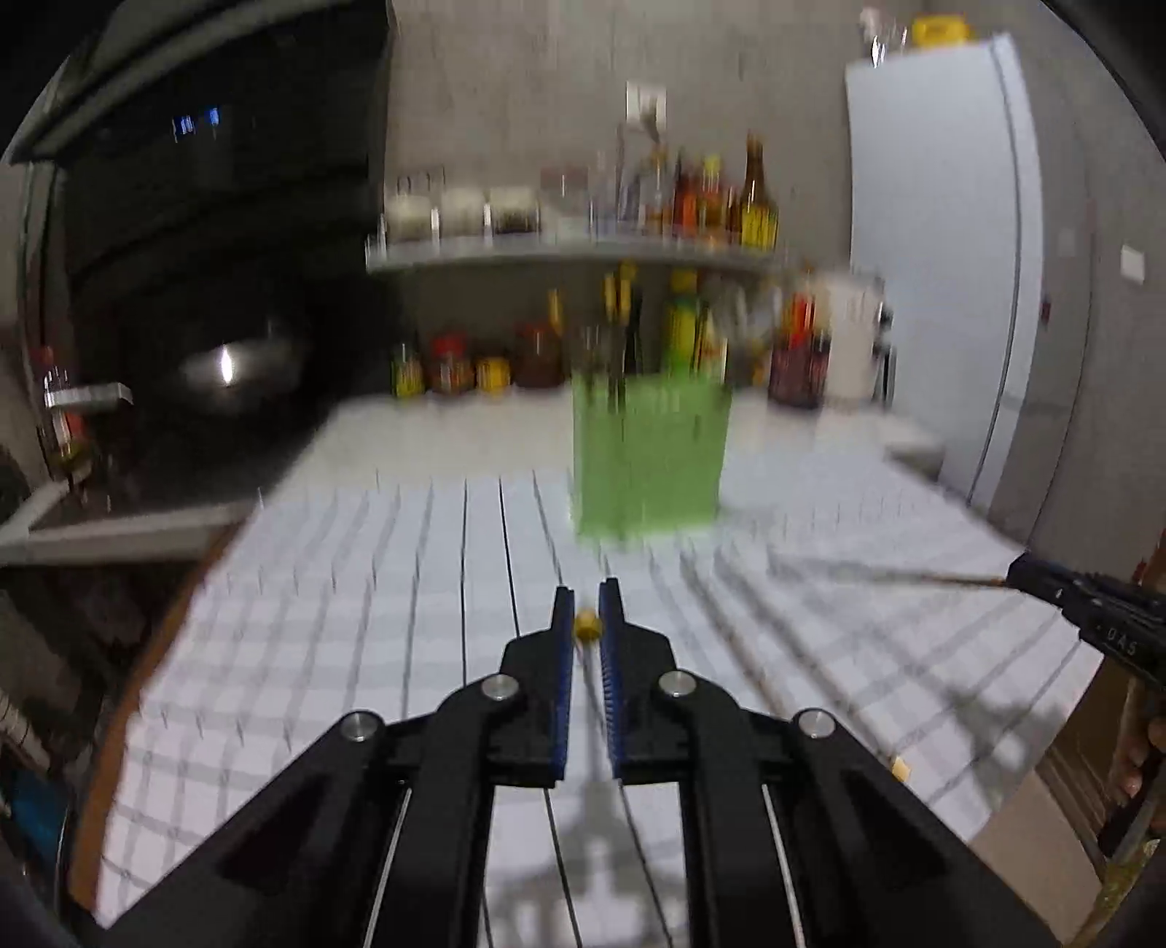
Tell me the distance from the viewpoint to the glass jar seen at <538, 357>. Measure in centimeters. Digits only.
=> 80.4
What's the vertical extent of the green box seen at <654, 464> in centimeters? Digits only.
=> 12.7
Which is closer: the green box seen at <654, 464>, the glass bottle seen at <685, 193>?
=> green box
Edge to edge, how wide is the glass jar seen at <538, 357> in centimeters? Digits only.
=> 8.8
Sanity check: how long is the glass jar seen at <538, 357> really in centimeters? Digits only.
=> 12.3
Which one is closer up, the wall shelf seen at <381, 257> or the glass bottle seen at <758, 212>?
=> wall shelf
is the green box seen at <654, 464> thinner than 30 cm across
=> Yes.
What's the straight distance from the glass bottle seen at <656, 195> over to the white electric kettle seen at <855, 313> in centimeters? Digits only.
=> 46.2
